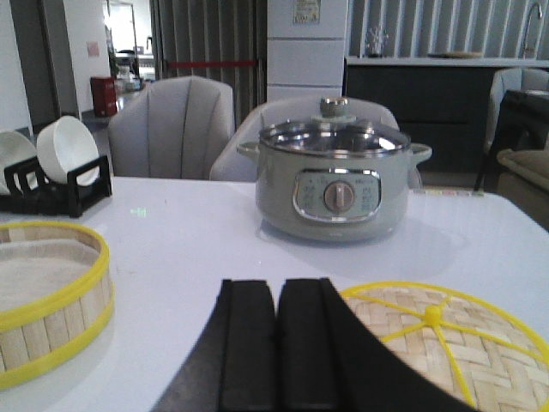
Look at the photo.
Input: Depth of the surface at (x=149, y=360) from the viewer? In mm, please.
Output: 395 mm.
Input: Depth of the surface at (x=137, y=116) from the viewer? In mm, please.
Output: 1550 mm.
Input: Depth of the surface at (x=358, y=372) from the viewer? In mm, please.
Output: 75 mm.
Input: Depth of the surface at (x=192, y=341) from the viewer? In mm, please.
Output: 419 mm.
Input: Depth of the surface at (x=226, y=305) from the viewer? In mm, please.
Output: 102 mm.
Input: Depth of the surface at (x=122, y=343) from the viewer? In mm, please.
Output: 415 mm.
